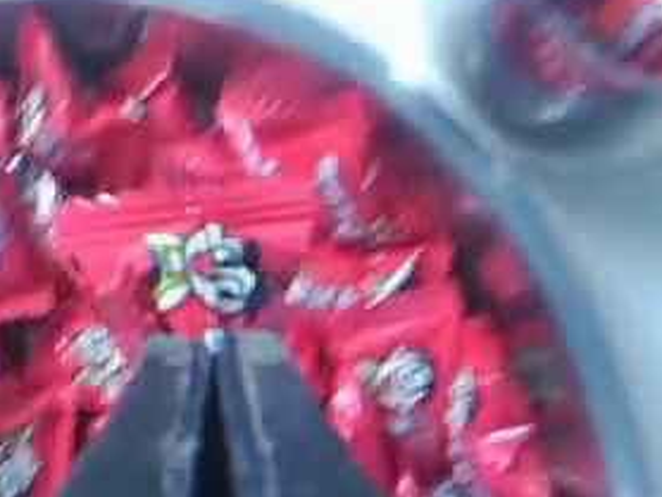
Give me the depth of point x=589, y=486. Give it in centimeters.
23.5
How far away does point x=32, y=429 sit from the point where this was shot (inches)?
9.5
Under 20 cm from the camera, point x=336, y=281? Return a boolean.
false
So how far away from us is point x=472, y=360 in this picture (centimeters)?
24.5
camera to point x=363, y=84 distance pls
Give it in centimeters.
23.1
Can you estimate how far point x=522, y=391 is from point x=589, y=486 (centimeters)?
2.1
